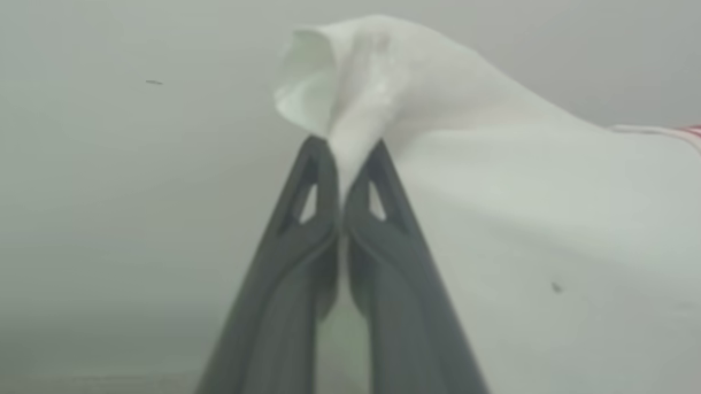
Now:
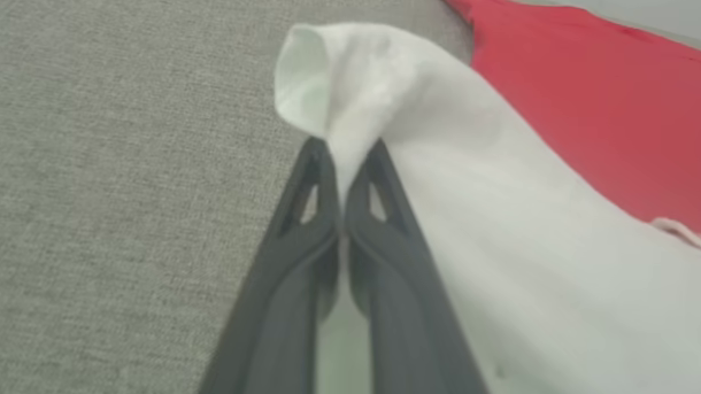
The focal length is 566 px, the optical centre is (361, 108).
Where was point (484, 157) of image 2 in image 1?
moved
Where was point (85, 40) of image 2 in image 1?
out of view
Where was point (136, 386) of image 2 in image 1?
out of view
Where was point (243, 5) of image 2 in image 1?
out of view
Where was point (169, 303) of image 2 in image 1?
out of view
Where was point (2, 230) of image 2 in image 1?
out of view
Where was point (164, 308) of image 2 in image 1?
out of view
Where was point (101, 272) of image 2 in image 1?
out of view
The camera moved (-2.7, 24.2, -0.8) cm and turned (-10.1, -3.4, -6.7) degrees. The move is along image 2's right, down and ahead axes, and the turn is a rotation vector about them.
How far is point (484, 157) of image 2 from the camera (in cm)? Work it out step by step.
Same point in image 1: it moved, so can't triangulate
Depth by eye ≈ 11.4 cm
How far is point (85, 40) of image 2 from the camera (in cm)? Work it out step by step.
Same point in image 1: out of view, so can't triangulate
Depth by eye ≈ 24.1 cm
